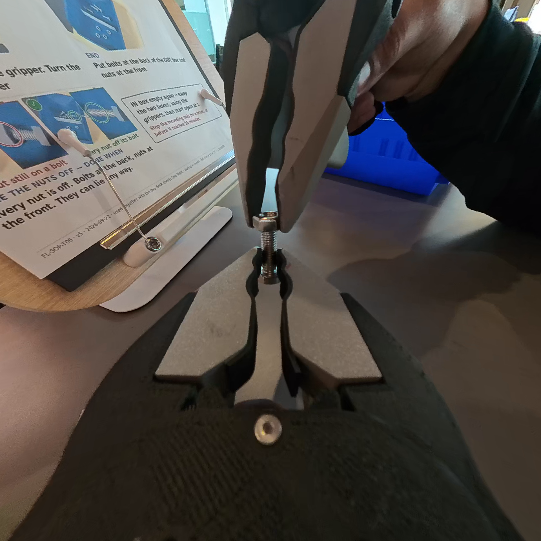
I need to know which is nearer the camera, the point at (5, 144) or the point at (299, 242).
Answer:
point at (5, 144)
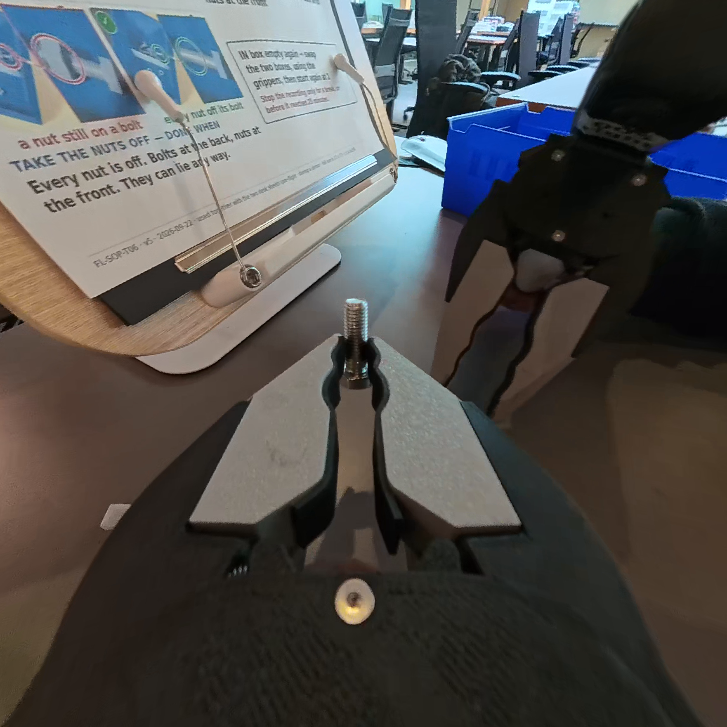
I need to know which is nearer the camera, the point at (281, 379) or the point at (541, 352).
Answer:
point at (281, 379)
